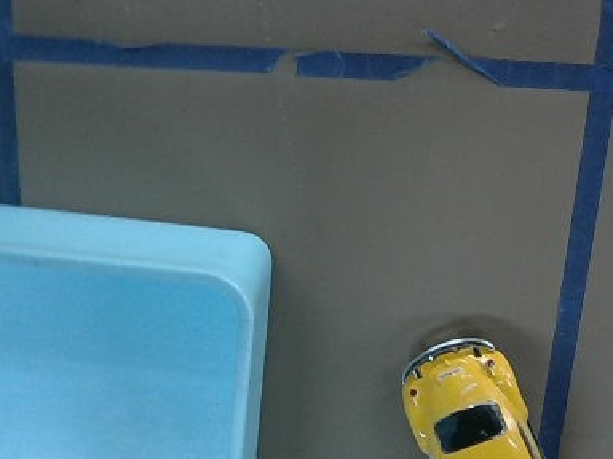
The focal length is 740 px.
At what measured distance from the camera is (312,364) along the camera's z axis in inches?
12.59

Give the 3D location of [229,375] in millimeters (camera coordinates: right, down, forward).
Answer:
(-34, 64, 323)

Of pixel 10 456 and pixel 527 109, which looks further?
pixel 10 456

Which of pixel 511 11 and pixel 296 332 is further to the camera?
pixel 296 332

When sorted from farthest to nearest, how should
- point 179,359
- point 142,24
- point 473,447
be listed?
point 179,359 > point 142,24 > point 473,447

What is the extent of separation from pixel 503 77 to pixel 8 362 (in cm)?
24.4

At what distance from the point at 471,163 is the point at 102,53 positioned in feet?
0.50

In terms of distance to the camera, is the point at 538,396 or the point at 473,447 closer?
the point at 473,447

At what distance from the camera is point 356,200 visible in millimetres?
304

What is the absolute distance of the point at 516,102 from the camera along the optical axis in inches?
11.41

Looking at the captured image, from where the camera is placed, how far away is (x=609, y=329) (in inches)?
11.88

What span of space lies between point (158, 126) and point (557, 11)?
0.534ft

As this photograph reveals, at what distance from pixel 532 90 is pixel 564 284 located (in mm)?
81

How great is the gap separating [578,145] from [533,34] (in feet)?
0.15

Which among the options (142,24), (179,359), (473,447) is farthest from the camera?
(179,359)

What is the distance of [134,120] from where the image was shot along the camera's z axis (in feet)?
1.01

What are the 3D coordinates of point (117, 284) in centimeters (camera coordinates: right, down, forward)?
(-8.1, 2.4, 32.0)

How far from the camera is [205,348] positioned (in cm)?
32.2

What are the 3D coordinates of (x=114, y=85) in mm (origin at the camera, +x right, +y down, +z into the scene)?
(-77, -58, 307)

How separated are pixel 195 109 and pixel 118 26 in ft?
0.14

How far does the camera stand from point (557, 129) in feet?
0.95

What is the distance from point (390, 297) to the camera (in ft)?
1.02

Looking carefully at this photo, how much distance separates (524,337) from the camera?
307mm
